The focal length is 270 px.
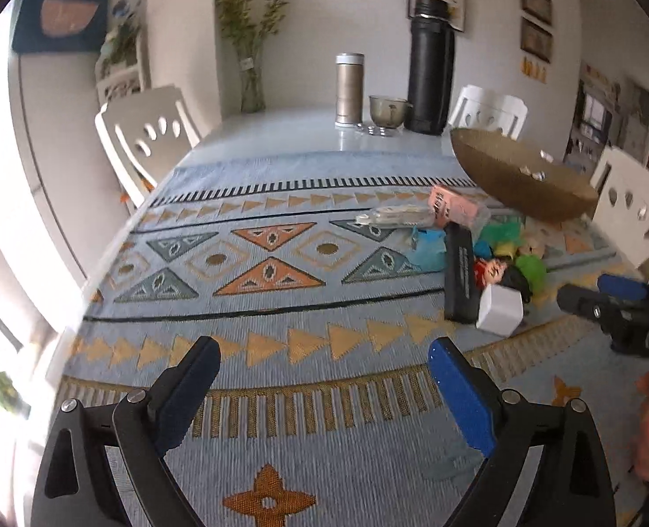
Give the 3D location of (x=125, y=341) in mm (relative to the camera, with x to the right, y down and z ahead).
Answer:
(-145, 57, 154)

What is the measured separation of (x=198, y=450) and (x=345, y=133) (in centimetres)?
60.5

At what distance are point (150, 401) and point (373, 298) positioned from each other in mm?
160

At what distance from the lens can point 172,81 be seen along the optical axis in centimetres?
63.1

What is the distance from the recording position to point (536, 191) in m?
0.23

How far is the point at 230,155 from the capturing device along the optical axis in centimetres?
44.5

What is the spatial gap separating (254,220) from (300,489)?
24.1cm

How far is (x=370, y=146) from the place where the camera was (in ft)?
1.57

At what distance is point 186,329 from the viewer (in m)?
0.17

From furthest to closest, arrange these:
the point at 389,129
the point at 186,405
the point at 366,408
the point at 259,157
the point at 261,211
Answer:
the point at 389,129, the point at 259,157, the point at 261,211, the point at 366,408, the point at 186,405

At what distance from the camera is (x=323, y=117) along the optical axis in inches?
28.04

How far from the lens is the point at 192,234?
0.840 ft

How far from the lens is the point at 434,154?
18.63 inches

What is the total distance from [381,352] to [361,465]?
0.236ft

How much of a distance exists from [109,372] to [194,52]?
90.4cm

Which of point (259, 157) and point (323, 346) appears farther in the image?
point (259, 157)

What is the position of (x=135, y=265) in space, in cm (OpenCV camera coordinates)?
(-18.2, 0.2, 21.7)

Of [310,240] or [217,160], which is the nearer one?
[310,240]

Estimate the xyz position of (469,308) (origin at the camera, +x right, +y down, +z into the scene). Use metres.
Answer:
(0.101, 0.031, 0.168)

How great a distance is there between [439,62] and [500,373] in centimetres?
65.7

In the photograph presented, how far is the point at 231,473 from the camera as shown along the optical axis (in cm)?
10.0

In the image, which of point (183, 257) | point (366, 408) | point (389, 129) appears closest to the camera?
point (366, 408)

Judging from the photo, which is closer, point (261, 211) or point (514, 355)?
point (514, 355)
